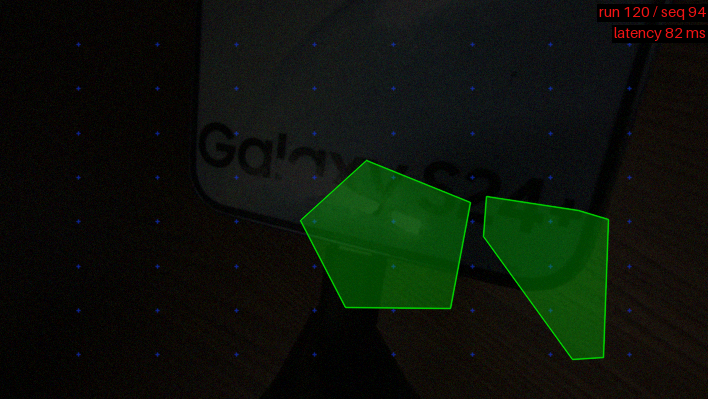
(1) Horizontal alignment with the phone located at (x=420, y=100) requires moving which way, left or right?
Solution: Right.
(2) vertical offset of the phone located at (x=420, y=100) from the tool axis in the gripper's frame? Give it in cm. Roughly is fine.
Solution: Up: 6 cm.
